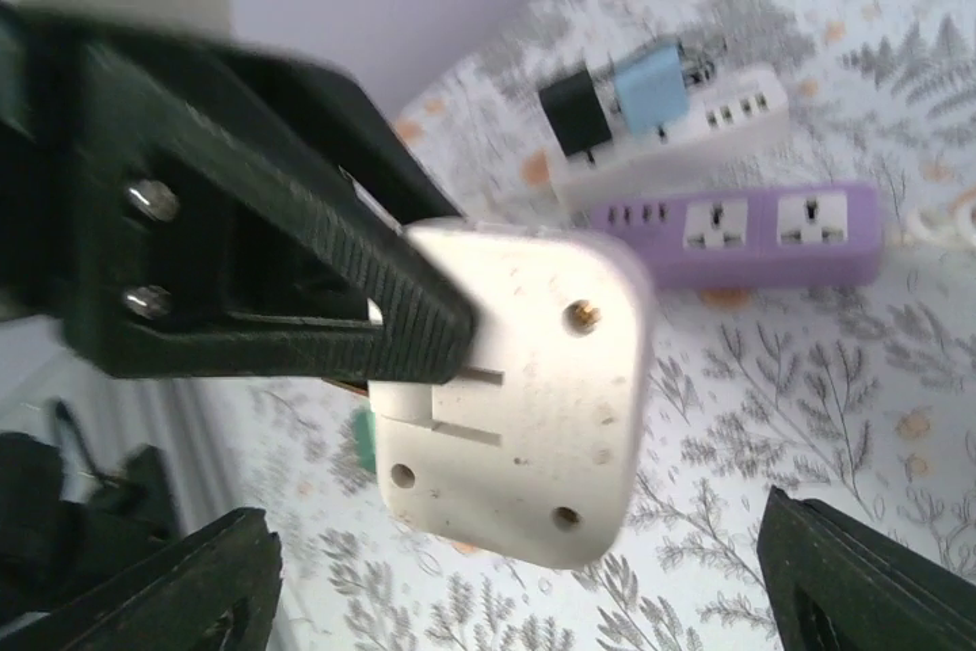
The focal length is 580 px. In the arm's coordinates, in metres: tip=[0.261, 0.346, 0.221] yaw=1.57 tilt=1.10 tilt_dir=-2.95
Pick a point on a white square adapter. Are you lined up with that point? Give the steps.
White square adapter: pixel (506, 444)
Going straight down, the gripper lands at: (563, 563)
Offset right in the picture ~ -0.005 m
Offset up in the picture ~ 0.018 m
Picture right, in the arm's axes = (cos(yaw), sin(yaw)) = (cos(1.57), sin(1.57)) = (0.001, 1.000)
Picture up, in the arm's axes = (-sin(yaw), cos(yaw)) = (-1.000, 0.001)
Move = offset right * picture right + offset up * picture up = -0.005 * (0.001, 1.000) + 0.018 * (-1.000, 0.001) = (-0.018, -0.005) m
Goal = tip + move = (0.261, 0.346) + (-0.018, -0.005) = (0.243, 0.341) m
Distance to move = sqrt((-0.018)**2 + (-0.005)**2) = 0.019 m
Lined up (within 0.02 m)? 0.019 < 0.02, so yes
